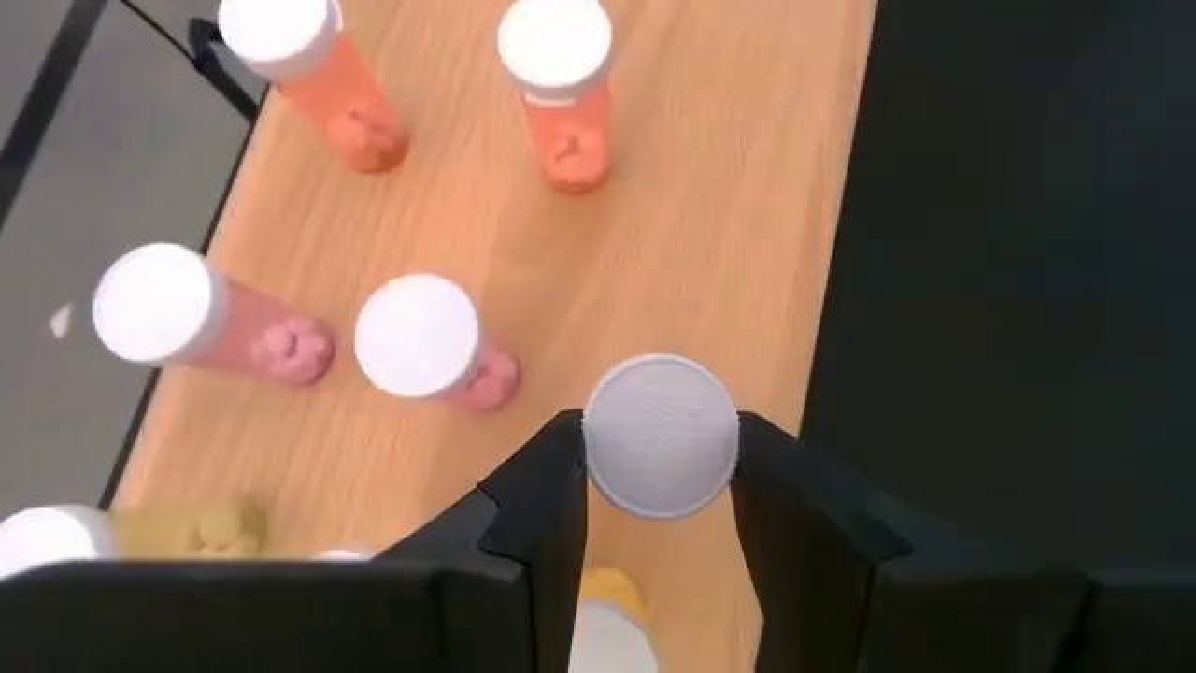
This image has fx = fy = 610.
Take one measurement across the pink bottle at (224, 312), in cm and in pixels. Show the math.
True size ~ 6.1 cm
Edges: (96, 295), (325, 327)
Apparent size = sqrt((325 - 96)**2 + (327 - 295)**2) = 231 px
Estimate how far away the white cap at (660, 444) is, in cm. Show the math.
True size ~ 2.7 cm
Edges: (660, 356), (660, 518)
Apparent size = 518 - 356 = 162 px
Depth = focal length * true size / apparent size = 610 * 2.7 / 162 = 10.2 cm
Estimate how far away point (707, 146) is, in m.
0.199
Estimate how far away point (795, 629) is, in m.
0.078
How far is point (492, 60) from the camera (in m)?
0.207
